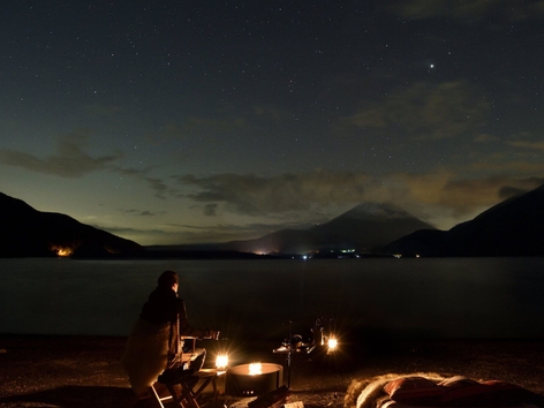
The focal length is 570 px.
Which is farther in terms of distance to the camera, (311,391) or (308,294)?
(308,294)

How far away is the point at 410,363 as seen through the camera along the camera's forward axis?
34.4 feet

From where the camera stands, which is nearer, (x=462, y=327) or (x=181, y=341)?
(x=181, y=341)

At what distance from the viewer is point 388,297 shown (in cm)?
4950

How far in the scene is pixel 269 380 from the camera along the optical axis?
727 cm

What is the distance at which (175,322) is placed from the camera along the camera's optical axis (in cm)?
700

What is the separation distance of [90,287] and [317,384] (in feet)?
191

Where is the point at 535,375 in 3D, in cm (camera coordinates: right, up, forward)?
(421, -275, 888)

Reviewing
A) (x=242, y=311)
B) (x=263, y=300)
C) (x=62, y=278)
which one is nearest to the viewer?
(x=242, y=311)

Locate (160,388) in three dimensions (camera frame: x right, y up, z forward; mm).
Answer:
(-1410, -2380, 7603)

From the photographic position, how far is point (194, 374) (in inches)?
257

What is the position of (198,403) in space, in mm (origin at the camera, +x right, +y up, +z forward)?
(-887, -2474, 7277)

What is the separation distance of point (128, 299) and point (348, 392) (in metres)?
42.3

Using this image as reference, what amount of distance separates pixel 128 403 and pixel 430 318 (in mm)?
26985

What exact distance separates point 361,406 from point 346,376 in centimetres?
314

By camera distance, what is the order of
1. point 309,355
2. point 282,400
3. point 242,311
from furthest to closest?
point 242,311
point 309,355
point 282,400

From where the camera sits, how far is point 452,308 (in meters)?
37.8

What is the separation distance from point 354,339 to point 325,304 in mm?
30394

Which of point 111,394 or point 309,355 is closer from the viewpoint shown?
point 111,394

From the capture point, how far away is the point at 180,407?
253 inches

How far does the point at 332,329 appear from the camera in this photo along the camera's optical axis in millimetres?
9487

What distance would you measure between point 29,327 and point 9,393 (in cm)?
2196

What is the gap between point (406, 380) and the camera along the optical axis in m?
6.41
